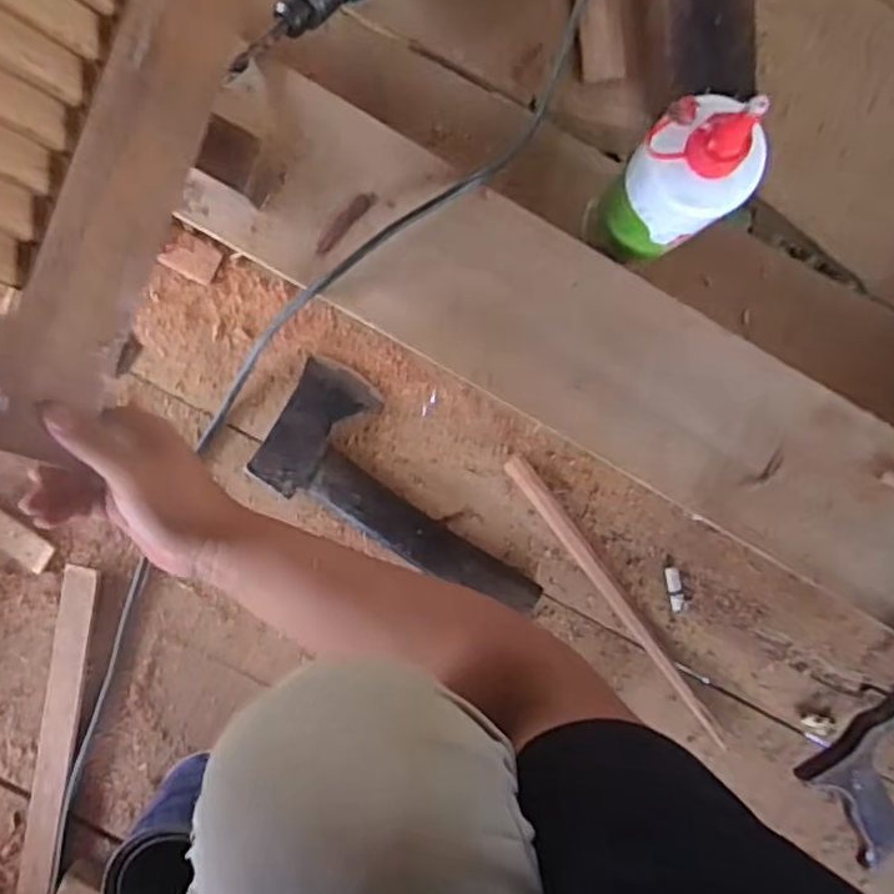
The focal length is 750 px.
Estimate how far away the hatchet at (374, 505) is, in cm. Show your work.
Opposite edges: (265, 437), (541, 595)
Real span ≈ 26.2 cm
Apparent span = √((541 - 265)² + (595 - 437)²) = 318 px
Depth = focal length · real span / apparent span = 750 · 26.2 / 318 = 61.8 cm
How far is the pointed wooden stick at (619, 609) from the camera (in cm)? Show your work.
Opposite edges: (508, 458), (725, 741)
Real span ≈ 30.0 cm
Apparent span = √((725 - 508)² + (741 - 458)²) = 357 px
Depth = focal length · real span / apparent span = 750 · 30.0 / 357 = 63.0 cm
